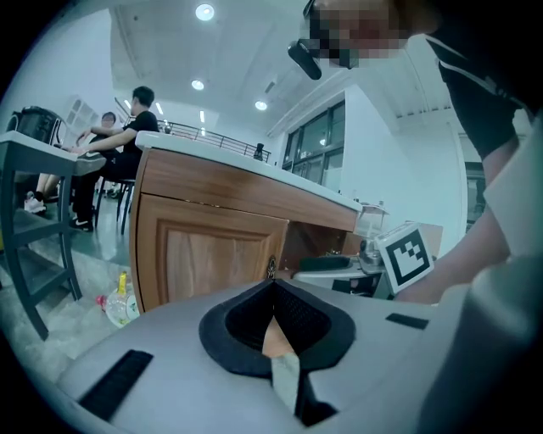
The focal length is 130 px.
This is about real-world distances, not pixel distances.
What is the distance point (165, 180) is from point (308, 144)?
531.8 centimetres

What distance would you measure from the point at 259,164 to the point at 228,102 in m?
6.057

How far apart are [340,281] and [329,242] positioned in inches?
14.41

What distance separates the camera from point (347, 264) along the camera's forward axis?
7.24 inches

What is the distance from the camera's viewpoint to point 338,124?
336.0 cm

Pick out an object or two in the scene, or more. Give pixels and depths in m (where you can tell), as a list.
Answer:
- table [161,141]: 0.148 m
- handle [272,268]: 0.265 m
- plastic bottle [121,301]

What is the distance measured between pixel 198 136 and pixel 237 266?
631.0cm

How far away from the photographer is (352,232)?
1.316 ft

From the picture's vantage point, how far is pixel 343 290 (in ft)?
0.463

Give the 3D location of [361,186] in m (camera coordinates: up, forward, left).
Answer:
(0.619, 2.310, -1.866)

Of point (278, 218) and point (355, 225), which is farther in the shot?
point (355, 225)

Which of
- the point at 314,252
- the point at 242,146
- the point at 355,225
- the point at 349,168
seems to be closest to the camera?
the point at 355,225

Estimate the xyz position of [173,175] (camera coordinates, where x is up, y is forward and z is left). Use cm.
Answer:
(6.3, 16.7, 15.4)

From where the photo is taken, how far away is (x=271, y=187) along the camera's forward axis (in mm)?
245

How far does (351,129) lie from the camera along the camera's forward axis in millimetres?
2569

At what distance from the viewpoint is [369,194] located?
7.038 ft

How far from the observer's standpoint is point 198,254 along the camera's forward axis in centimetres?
20.5

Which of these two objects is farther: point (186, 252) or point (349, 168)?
point (349, 168)
